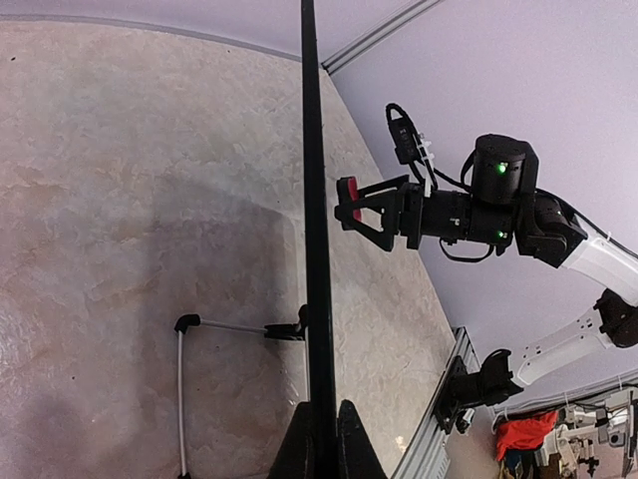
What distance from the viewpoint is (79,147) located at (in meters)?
0.27

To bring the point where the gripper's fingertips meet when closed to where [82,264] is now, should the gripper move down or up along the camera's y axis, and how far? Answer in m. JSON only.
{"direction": "up", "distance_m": 0.031}

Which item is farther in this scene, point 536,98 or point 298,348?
point 536,98

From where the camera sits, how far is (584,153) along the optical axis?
57.2cm

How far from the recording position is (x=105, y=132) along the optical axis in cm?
29.1

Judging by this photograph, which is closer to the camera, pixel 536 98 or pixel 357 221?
pixel 357 221

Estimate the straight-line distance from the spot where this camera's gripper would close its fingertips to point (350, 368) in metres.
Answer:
0.37

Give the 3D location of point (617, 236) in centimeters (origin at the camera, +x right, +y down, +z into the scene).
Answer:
(63.8, -0.9, 56.6)

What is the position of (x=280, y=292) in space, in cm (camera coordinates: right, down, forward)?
(-4.5, 6.0, 40.1)

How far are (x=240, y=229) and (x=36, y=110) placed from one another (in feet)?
0.84

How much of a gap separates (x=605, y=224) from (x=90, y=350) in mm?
869

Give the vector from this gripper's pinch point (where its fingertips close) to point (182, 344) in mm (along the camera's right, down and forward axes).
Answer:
(-122, 41, 191)

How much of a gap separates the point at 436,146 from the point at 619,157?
42.2cm

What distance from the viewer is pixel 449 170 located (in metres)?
0.75

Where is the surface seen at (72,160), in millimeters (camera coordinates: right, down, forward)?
(-222, -72, 256)

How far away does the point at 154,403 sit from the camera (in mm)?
242

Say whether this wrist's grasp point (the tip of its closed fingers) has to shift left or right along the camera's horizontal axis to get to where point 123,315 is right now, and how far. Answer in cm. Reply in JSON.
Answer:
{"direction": "left", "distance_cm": 16.2}

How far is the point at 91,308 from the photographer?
232mm

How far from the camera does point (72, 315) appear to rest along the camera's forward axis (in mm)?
218

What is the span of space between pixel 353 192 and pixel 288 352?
204mm

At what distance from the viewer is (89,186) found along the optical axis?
0.26 metres

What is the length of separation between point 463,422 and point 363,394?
35.1 centimetres

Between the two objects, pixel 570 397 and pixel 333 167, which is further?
pixel 570 397

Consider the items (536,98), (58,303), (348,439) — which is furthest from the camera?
(536,98)

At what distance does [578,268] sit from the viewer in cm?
34.2

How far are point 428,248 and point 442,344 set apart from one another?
0.781 feet

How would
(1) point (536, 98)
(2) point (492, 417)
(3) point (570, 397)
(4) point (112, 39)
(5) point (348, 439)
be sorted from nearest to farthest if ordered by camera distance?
(5) point (348, 439)
(4) point (112, 39)
(1) point (536, 98)
(3) point (570, 397)
(2) point (492, 417)
